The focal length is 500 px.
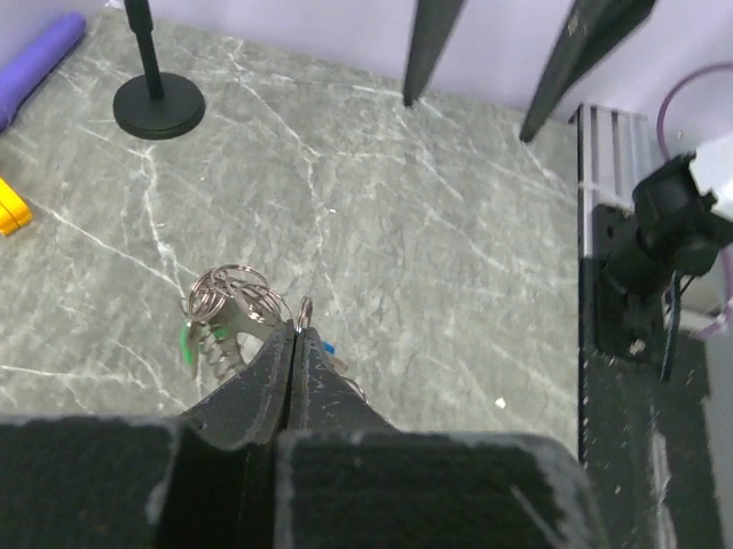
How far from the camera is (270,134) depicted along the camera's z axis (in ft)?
1.988

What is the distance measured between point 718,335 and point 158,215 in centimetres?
60.7

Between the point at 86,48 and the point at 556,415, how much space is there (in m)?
0.727

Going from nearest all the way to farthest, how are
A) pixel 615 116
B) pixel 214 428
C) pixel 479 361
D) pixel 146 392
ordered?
pixel 214 428, pixel 146 392, pixel 479 361, pixel 615 116

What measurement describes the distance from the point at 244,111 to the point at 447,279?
13.11 inches

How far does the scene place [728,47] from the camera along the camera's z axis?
2.077 ft

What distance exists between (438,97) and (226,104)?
0.288 meters

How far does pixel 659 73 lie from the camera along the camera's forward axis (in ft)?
2.217

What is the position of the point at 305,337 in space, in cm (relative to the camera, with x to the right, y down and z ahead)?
(-1.6, 1.7, 13.0)

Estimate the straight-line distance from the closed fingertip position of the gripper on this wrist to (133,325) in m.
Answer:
0.360

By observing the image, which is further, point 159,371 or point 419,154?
point 419,154

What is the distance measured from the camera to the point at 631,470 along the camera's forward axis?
456mm

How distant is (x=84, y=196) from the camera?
0.512m

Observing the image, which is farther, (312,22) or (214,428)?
(312,22)

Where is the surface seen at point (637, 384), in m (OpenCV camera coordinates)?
(0.261, 0.107, 0.503)

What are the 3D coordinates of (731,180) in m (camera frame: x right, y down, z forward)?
(0.286, -0.075, 0.416)

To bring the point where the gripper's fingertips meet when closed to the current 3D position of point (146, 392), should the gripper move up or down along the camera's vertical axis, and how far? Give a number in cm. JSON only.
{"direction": "down", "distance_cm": 8.6}

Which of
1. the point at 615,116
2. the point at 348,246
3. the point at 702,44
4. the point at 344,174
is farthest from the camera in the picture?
the point at 615,116

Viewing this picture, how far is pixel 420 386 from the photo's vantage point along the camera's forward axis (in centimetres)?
46.6

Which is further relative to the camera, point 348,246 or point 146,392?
point 348,246

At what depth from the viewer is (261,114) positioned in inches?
24.46

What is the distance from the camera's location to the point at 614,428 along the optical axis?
0.476m

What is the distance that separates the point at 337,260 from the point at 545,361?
0.757ft

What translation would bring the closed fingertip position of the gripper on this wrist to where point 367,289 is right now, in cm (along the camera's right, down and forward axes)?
(2.0, -0.3, 36.3)

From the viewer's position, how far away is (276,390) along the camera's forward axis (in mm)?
92

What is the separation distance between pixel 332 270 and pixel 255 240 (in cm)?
8.8

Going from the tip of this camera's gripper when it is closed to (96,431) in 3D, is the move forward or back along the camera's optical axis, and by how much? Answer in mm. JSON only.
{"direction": "back", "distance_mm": 116}
